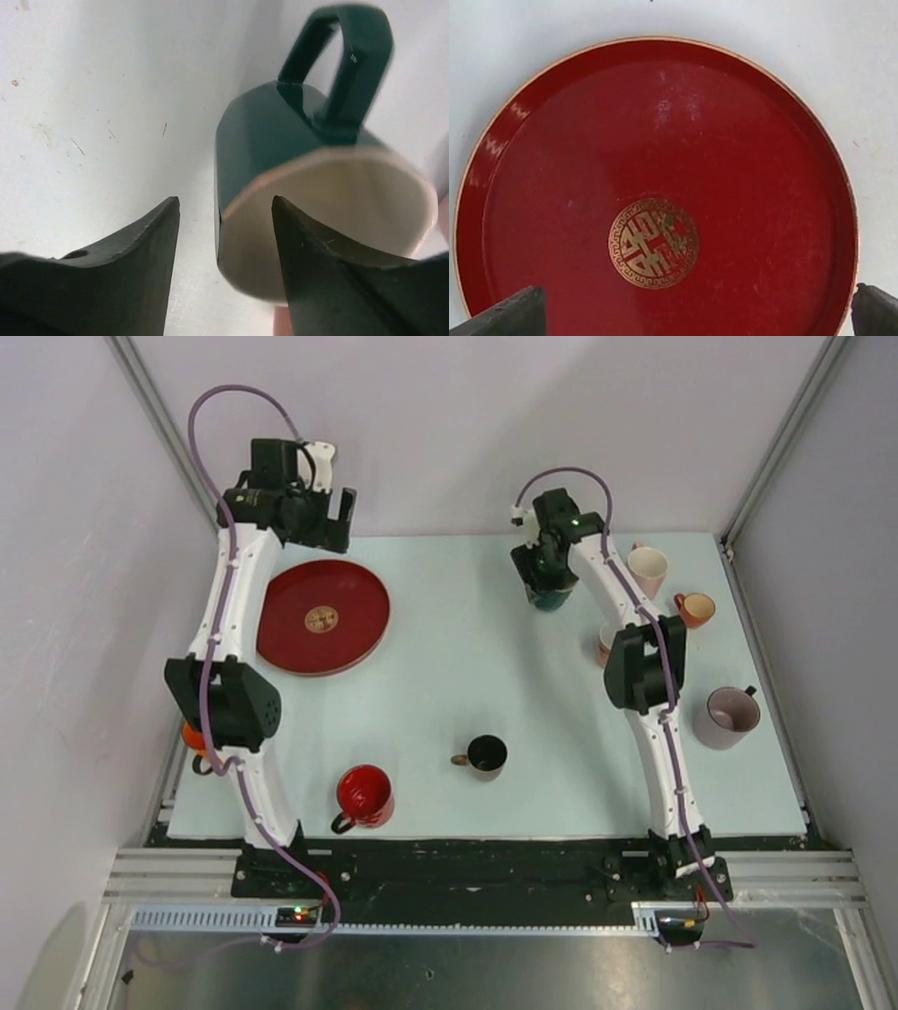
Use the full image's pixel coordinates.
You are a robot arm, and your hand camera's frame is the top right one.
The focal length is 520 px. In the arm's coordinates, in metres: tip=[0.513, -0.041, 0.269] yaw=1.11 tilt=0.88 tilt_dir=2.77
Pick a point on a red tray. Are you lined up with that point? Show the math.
Red tray: at (715, 113)
Going straight down, the gripper lands at: (740, 257)
Offset right in the image ≈ -0.017 m
Offset up in the image ≈ 0.110 m
Image right, in the arm's axes = (cos(yaw), sin(yaw)) = (cos(1.11), sin(1.11)) = (0.445, 0.896)
Image up, in the arm's axes = (-sin(yaw), cos(yaw)) = (-0.896, 0.445)
Move = offset right × image right + offset up × image up = -0.017 × (0.445, 0.896) + 0.110 × (-0.896, 0.445) = (-0.106, 0.034) m
Goal = tip + move = (0.513, -0.041) + (-0.106, 0.034) = (0.407, -0.007) m
Length of the move = √((-0.106)² + 0.034²) = 0.111 m
Lined up (within 0.02 m)? 0.111 ≥ 0.02, so no
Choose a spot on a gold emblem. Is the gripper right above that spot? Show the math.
Gold emblem: at (655, 242)
Going straight down, the gripper lands at: (740, 257)
Offset right in the image ≈ -0.066 m
Offset up in the image ≈ 0.013 m
Image right, in the arm's axes = (cos(yaw), sin(yaw)) = (cos(1.11), sin(1.11)) = (0.445, 0.896)
Image up, in the arm's axes = (-sin(yaw), cos(yaw)) = (-0.896, 0.445)
Move = offset right × image right + offset up × image up = -0.066 × (0.445, 0.896) + 0.013 × (-0.896, 0.445) = (-0.041, -0.053) m
Goal = tip + move = (0.513, -0.041) + (-0.041, -0.053) = (0.472, -0.094) m
Length of the move = √((-0.041)² + (-0.053)²) = 0.067 m
Lined up (within 0.02 m)? 0.067 ≥ 0.02, so no
